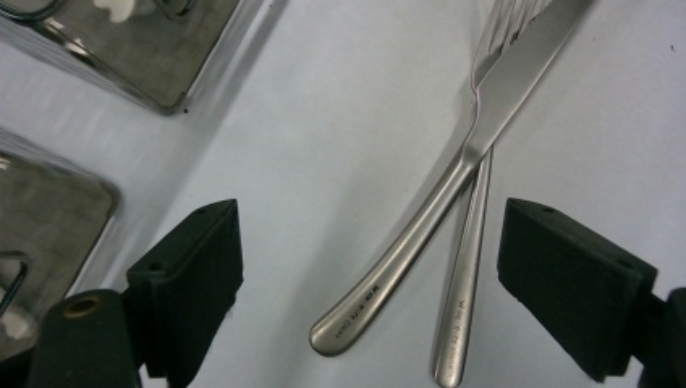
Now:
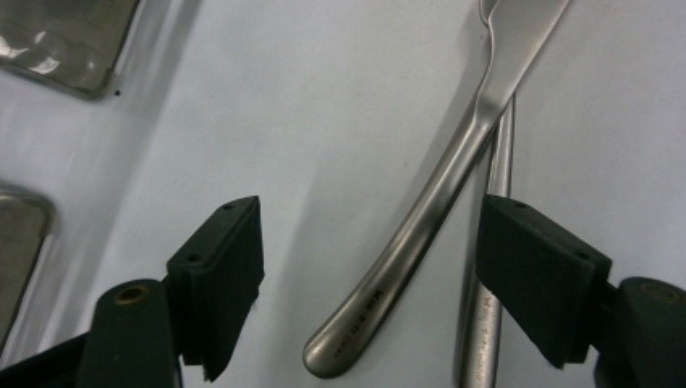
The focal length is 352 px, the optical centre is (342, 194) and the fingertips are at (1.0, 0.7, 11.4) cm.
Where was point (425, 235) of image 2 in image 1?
[417, 246]
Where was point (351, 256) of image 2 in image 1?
[357, 257]
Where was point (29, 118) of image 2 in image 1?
[112, 123]
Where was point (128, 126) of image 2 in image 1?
[190, 137]
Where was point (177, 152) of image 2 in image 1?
[226, 162]
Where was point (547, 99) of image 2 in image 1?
[517, 152]
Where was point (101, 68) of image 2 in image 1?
[177, 91]
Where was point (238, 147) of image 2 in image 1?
[275, 164]
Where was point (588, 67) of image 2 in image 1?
[548, 132]
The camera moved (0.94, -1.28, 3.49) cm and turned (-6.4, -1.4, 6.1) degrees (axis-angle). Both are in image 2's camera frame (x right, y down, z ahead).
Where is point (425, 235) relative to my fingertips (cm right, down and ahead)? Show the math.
Match in image 1: (417, 246)
Lens distortion: small
With the camera's turn undone = (417, 246) rotated by (6.4, 1.4, -6.1) degrees = (428, 198)
Parallax in y = 198 − 235 = -37 px
Pixels from centre = 198 − 194 = 4 px
Depth = (focal length × move down − pixels from centre × move ahead) / parallax = (352 × (-1.28) − 4 × 3.49) / (-37) = (-450.56 − 13.96) / (-37) = -464.52 / (-37) = 12.6 cm
Right of the camera = (x − centre x) × depth / focal length = (425 − 342) × 12.6 / 352 = 3.0 cm
Down from the camera = (y − centre y) × depth / focal length = (235 − 194) × 12.6 / 352 = 1.5 cm
Offset = (right, down, depth) − fingertips = (3.0, 1.5, 12.6) − (1.0, 0.7, 11.4) = (2.0, 0.8, 1.2) cm
If I closed now, would that point be between the fingertips? maybe
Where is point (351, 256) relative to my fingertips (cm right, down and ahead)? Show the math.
Match in image 1: (357, 257)
Lens distortion: small
With the camera's turn undone = (357, 257) rotated by (6.4, 1.4, -6.1) degrees = (370, 215)
Parallax in y = 215 − 256 = -41 px
Pixels from centre = 215 − 194 = 21 px
Depth = (focal length × move down − pixels from centre × move ahead) / parallax = (352 × (-1.28) − 21 × 3.49) / (-41) = (-450.56 − 73.29) / (-41) = -523.85 / (-41) = 12.8 cm
Right of the camera = (x − centre x) × depth / focal length = (351 − 342) × 12.8 / 352 = 0.3 cm
Down from the camera = (y − centre y) × depth / focal length = (256 − 194) × 12.8 / 352 = 2.3 cm
Offset = (right, down, depth) − fingertips = (0.3, 2.3, 12.8) − (1.0, 0.7, 11.4) = (-0.7, 1.6, 1.4) cm
If I closed now, would that point be between the fingertips? no
